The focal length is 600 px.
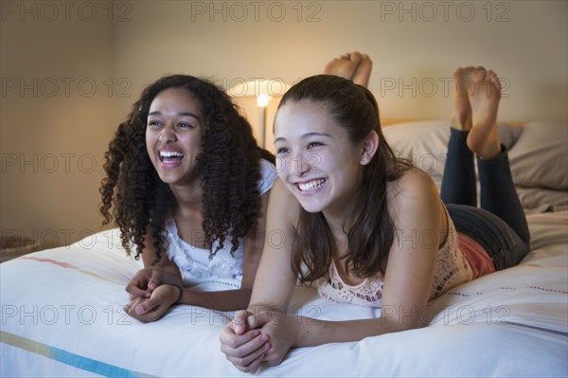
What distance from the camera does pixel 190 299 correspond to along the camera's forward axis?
1.25m

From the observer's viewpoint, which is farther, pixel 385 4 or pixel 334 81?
pixel 385 4

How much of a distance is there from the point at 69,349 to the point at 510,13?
92.4 inches

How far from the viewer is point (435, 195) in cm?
112

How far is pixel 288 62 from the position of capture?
305 cm

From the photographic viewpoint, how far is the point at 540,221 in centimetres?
202

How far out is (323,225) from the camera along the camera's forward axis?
1208 millimetres

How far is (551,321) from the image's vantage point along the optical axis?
100cm

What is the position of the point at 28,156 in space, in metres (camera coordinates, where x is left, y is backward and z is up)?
(1.18, -2.78, 0.15)

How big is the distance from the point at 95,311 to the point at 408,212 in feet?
2.15

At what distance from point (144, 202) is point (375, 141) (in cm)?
66

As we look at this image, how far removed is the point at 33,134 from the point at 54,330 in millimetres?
1813

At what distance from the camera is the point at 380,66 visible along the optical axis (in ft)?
9.55

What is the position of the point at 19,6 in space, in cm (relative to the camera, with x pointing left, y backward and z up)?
(119, -271, 82)

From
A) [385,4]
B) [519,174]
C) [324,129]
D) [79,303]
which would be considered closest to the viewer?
[324,129]

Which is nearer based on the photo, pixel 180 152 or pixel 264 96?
pixel 180 152

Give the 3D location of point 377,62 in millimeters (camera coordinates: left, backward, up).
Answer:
(-451, -2914, 613)

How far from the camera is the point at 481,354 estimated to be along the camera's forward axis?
0.86 metres

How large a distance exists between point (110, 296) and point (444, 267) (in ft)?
2.31

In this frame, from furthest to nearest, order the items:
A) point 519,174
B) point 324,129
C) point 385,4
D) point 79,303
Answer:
point 385,4
point 519,174
point 79,303
point 324,129

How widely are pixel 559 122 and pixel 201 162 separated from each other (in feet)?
6.07

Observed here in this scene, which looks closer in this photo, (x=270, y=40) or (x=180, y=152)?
(x=180, y=152)

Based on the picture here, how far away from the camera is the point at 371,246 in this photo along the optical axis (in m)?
1.13
